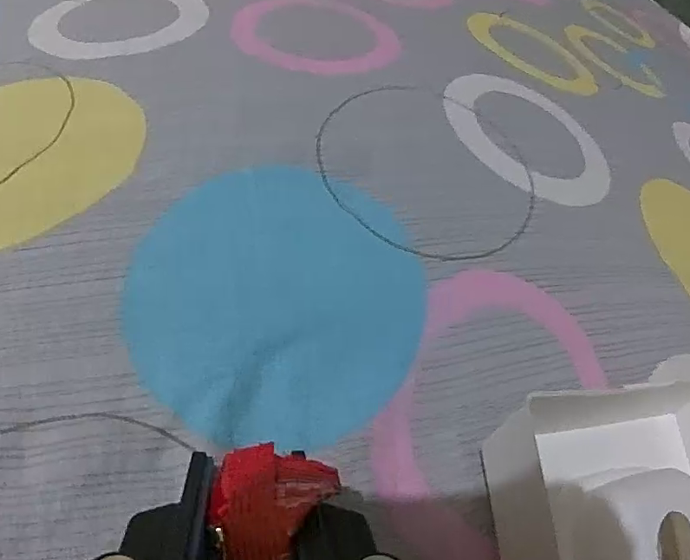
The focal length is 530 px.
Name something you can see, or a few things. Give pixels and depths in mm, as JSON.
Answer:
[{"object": "red snack wrapper", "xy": [267, 532], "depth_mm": 85}]

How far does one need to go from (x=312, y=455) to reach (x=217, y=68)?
188 mm

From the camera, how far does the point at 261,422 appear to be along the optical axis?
0.138 metres

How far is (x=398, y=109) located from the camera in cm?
24.9

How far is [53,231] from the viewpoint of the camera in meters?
0.159

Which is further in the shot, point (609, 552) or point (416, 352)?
point (416, 352)

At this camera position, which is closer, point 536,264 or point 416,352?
point 416,352

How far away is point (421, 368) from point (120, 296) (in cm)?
9.5

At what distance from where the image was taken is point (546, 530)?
0.111m

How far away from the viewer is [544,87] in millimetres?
317

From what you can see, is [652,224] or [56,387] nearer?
[56,387]

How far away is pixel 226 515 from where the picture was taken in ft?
0.293

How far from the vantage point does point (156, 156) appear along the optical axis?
7.54 inches

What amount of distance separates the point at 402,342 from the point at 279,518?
8.7cm

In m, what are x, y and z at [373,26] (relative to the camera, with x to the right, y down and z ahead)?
(0.023, -0.158, 0.308)

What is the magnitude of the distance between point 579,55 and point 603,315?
28.3cm

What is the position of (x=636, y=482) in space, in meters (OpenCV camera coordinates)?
(0.090, 0.056, 0.135)

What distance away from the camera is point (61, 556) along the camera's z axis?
0.334 feet
